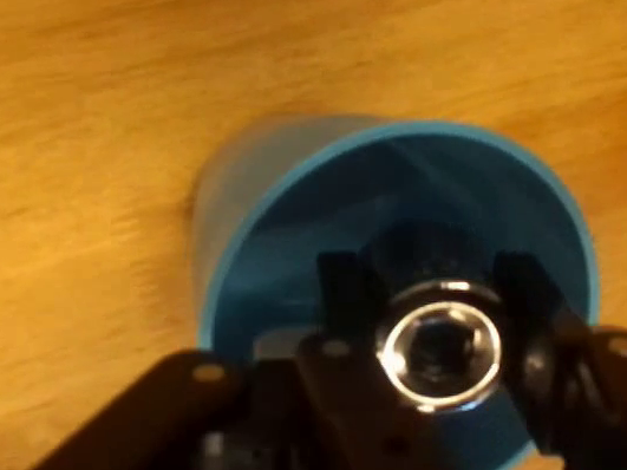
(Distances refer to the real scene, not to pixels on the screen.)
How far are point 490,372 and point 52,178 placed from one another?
11.9 cm

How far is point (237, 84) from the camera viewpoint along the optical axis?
220mm

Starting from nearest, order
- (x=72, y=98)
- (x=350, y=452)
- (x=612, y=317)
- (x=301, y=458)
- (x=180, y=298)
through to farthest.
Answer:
(x=350, y=452) → (x=301, y=458) → (x=72, y=98) → (x=180, y=298) → (x=612, y=317)

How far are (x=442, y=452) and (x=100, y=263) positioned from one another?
0.145 m

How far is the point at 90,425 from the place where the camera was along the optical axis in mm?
107

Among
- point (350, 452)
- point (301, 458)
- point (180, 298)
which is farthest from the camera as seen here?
point (180, 298)

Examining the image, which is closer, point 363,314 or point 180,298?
point 363,314

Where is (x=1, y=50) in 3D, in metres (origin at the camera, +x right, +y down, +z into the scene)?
(-0.074, -0.044, 0.202)

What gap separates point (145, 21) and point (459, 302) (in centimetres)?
10.7

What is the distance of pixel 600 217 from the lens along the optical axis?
0.852 ft

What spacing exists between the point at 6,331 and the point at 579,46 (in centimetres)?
17.2

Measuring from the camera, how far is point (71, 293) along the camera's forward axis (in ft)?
0.732

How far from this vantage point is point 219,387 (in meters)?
0.115

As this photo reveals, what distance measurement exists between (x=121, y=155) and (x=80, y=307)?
0.042 meters

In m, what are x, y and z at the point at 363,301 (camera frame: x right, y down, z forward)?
(0.008, 0.011, 0.147)

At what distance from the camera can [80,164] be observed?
0.703 feet

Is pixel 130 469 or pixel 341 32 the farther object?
pixel 341 32

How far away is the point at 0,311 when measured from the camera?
219 mm

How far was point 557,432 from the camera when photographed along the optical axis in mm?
141

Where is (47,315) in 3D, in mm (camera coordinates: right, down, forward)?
(-69, 21, 223)

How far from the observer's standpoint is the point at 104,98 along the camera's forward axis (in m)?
0.212

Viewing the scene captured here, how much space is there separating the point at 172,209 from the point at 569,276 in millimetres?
101

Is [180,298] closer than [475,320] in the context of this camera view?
No
